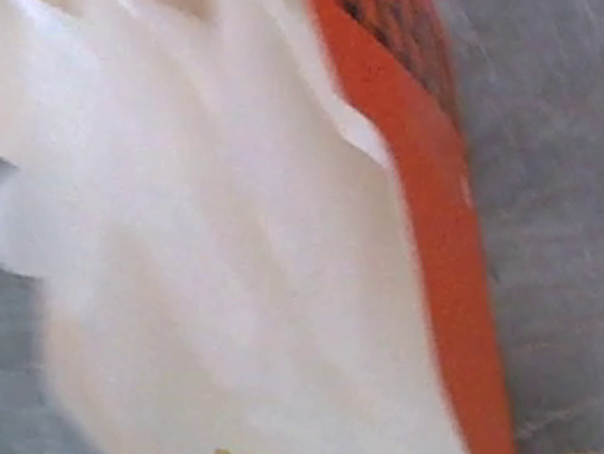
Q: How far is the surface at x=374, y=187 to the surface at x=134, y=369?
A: 0.049 m
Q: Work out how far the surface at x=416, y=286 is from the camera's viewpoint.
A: 0.144 m
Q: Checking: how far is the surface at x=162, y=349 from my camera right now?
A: 0.148 m
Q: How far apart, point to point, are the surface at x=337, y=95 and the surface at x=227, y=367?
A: 0.047 m
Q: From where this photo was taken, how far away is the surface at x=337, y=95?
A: 0.128 m
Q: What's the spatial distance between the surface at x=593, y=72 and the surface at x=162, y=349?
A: 0.145 m
